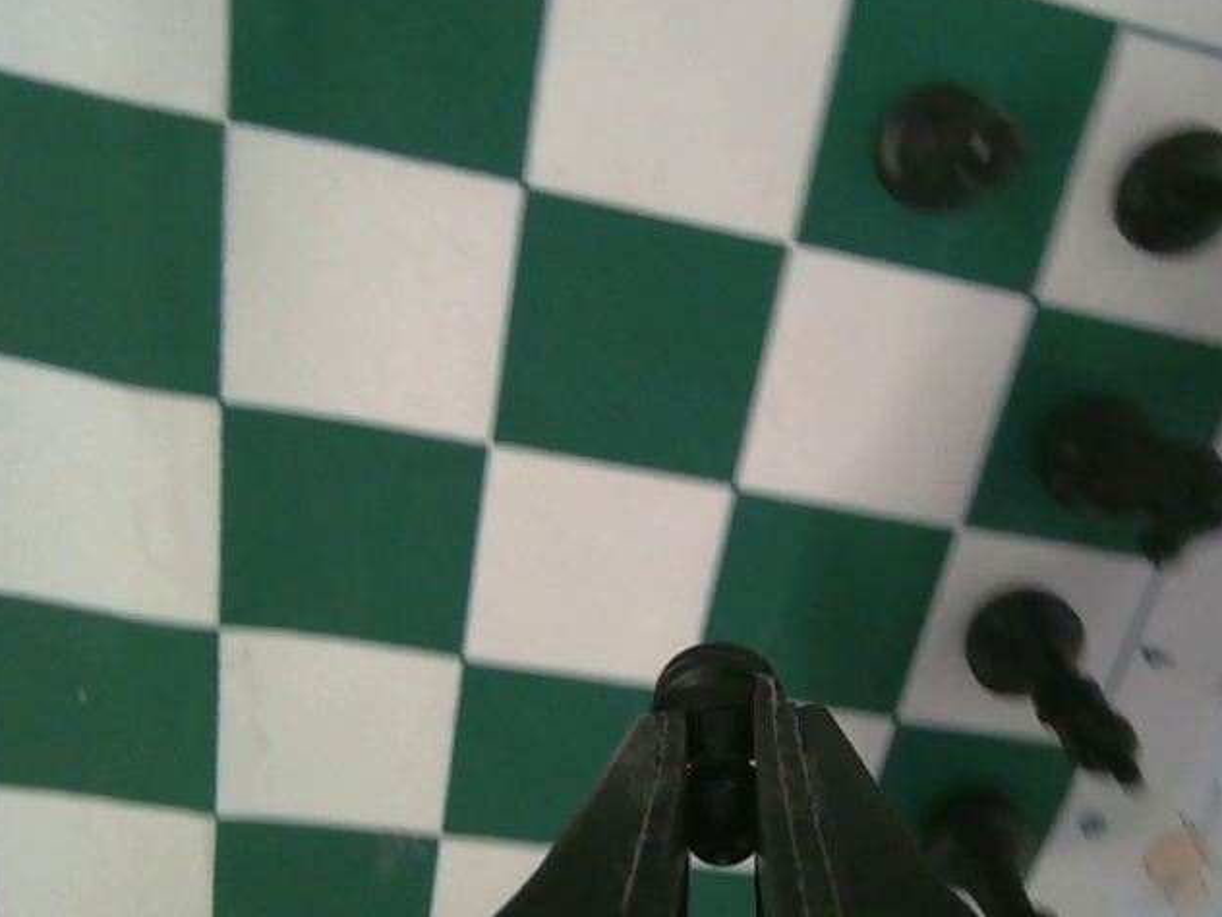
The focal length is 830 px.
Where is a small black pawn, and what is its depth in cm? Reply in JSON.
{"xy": [1025, 635], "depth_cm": 13.1}
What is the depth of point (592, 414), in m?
0.122
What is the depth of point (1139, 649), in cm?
14.5
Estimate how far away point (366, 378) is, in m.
0.117
